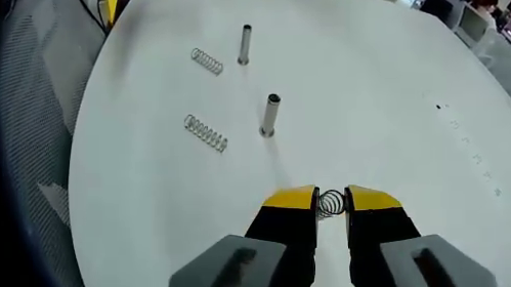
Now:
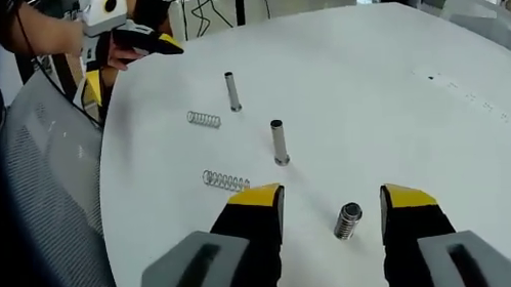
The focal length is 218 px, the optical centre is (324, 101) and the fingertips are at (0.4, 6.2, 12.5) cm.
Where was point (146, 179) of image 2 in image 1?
[130, 103]
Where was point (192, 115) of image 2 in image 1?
[197, 52]
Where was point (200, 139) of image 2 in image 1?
[196, 80]
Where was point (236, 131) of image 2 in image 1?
[233, 85]
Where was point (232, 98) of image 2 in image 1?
[243, 51]
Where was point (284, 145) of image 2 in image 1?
[274, 119]
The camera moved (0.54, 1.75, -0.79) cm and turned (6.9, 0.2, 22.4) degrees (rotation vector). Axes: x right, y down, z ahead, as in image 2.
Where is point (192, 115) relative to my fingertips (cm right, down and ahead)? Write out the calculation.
Match in image 1: (197, 52)
Lens distortion: too large to triangulate
Estimated depth ≈ 28.7 cm
Right of the camera ≈ -20.1 cm
Down from the camera ≈ 2.1 cm
From the fingertips = (right, down, depth) − fingertips = (-20.1, 2.1, 28.7) − (0.4, 6.2, 12.5) = (-20.5, -4.1, 16.2) cm
Between the fingers? no
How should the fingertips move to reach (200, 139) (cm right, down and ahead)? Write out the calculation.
Match in image 1: (196, 80)
Lens distortion: too large to triangulate
Estimated depth ≈ 25.3 cm
Right of the camera ≈ -16.5 cm
Down from the camera ≈ 5.1 cm
From the fingertips = (right, down, depth) − fingertips = (-16.5, 5.1, 25.3) − (0.4, 6.2, 12.5) = (-16.9, -1.1, 12.8) cm
Between the fingers? no
